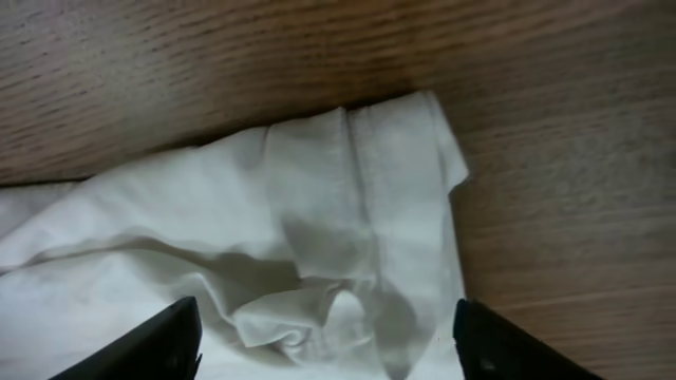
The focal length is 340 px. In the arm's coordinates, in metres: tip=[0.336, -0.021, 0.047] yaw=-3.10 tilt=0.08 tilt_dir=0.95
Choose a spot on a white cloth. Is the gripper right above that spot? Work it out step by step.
White cloth: at (282, 222)
Going straight down, the gripper lands at: (340, 226)
Error right in the picture ≈ -0.022 m
Error up in the picture ≈ 0.001 m
Picture right, in the arm's axes = (cos(yaw), sin(yaw)) = (cos(-3.10), sin(-3.10)) = (-0.999, -0.042)
Picture up, in the arm's axes = (-sin(yaw), cos(yaw)) = (0.042, -0.999)
Move = error right * picture right + error up * picture up = -0.022 * (-0.999, -0.042) + 0.001 * (0.042, -0.999) = (0.022, 0.000) m
Target = tip + move = (0.336, -0.021) + (0.022, 0.000) = (0.358, -0.021) m
Length of the move = sqrt(0.022^2 + 0.000^2) = 0.022 m
Lined up (within 0.02 m)? 0.022 >= 0.02, so no
